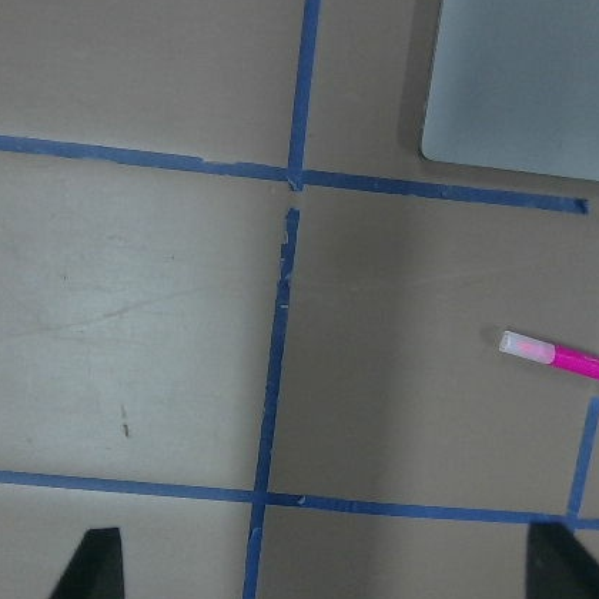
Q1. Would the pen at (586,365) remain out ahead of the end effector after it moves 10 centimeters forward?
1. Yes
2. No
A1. 1

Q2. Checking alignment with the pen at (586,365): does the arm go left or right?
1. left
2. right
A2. 2

